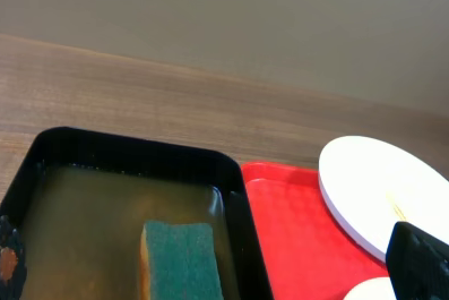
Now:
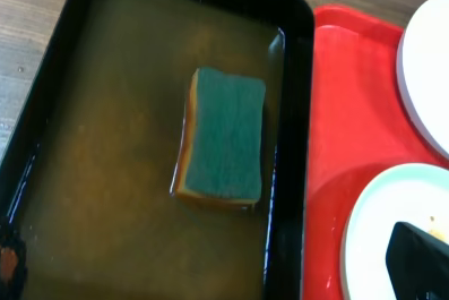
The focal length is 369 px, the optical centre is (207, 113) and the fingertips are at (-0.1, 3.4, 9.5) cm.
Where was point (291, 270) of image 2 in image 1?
out of view
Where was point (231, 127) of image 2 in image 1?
[187, 271]
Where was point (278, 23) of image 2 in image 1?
[212, 182]
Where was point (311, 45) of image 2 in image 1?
[245, 196]
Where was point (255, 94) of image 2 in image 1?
[203, 236]
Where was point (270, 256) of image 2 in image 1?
out of view
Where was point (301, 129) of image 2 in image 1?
[257, 261]
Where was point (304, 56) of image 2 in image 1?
[241, 204]
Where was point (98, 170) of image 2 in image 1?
out of view
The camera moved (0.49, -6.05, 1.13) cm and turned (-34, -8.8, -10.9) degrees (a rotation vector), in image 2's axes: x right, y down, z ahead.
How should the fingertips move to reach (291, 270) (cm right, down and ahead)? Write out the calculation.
In image 1: out of view, so can't triangulate
Depth: about 23.4 cm
Right of the camera = (x - centre x) * depth / focal length = (291 - 207) * 23.4 / 369 = 5.3 cm
Down from the camera = (y - centre y) * depth / focal length = (270 - 113) * 23.4 / 369 = 10.0 cm
Offset = (right, down, depth) - fingertips = (5.3, 10.0, 23.4) - (-0.1, 3.4, 9.5) = (5.4, 6.6, 13.9) cm
Would the fingertips close on that exact spot? no
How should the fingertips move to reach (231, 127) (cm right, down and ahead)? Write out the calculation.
In image 1: (187, 271)
Lens distortion: small
Corrected for the turn = (187, 271) rotated by (34, 8.8, 10.9) degrees = (237, 43)
Shift in y = 43 - 127 = -84 px
Pixels from centre = 43 - 113 = -70 px
Depth = (focal length * move down - pixels from centre * move ahead) / shift = (369 * (-6.05) - (-70) * 1.13) / (-84) = (-2232.45 - (-79.1)) / (-84) = -2153.35 / (-84) = 25.6 cm
Right of the camera = (x - centre x) * depth / focal length = (231 - 207) * 25.6 / 369 = 1.7 cm
Down from the camera = (y - centre y) * depth / focal length = (127 - 113) * 25.6 / 369 = 1.0 cm
Offset = (right, down, depth) - fingertips = (1.7, 1.0, 25.6) - (-0.1, 3.4, 9.5) = (1.8, -2.4, 16.1) cm
Would the fingertips close on that exact spot? no
